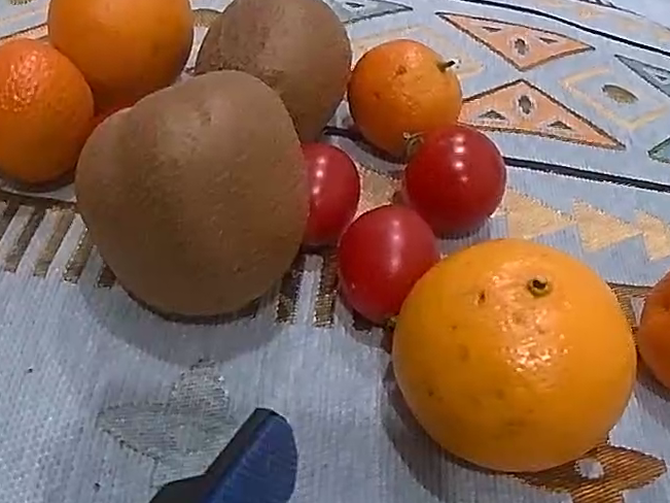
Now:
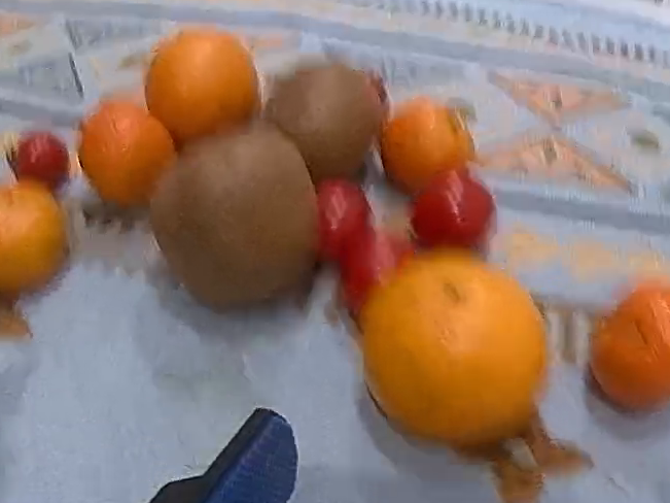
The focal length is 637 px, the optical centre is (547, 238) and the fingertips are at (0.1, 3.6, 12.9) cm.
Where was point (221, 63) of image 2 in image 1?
out of view
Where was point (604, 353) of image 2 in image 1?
[658, 336]
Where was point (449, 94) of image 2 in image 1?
[407, 36]
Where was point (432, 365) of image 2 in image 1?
[512, 371]
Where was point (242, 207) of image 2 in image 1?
[218, 174]
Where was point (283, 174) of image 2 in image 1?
[269, 130]
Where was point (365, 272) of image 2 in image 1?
[375, 256]
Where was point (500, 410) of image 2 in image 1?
[589, 418]
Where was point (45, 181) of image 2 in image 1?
out of view
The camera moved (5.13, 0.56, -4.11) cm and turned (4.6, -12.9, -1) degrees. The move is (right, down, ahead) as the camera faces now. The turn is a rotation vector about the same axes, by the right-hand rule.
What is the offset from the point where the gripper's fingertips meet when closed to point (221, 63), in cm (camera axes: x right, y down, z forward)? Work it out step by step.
In image 1: out of view, so can't triangulate
Depth ≈ 23.7 cm
Right of the camera ≈ -13.8 cm
Down from the camera ≈ -7.4 cm
From the fingertips = (right, down, depth) - fingertips = (-13.8, -7.4, 23.7) - (0.1, 3.6, 12.9) = (-13.9, -11.0, 10.8) cm
Is that point where the fingertips would close? no
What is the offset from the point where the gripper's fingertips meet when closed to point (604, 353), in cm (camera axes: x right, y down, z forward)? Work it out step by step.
In image 1: (658, 336)
Lens distortion: small
With the camera's turn undone = (658, 336) rotated by (-4.6, 12.9, 1) degrees = (816, 401)
Parallax in x = 816 - 604 = 212 px
Pixels from centre = 816 - 547 = 269 px
Depth = (focal length * move right - pixels from centre * move ahead) / parallax = (637 * 5.13 - 269 * (-4.11)) / 212 = (3267.81 - (-1105.59)) / 212 = 4373.4 / 212 = 20.6 cm
Right of the camera = (x - centre x) * depth / focal length = (604 - 547) * 20.6 / 637 = 1.8 cm
Down from the camera = (y - centre y) * depth / focal length = (353 - 238) * 20.6 / 637 = 3.7 cm
From the fingertips = (right, down, depth) - fingertips = (1.8, 3.7, 20.6) - (0.1, 3.6, 12.9) = (1.7, 0.1, 7.7) cm
Is that point where the fingertips would close? no
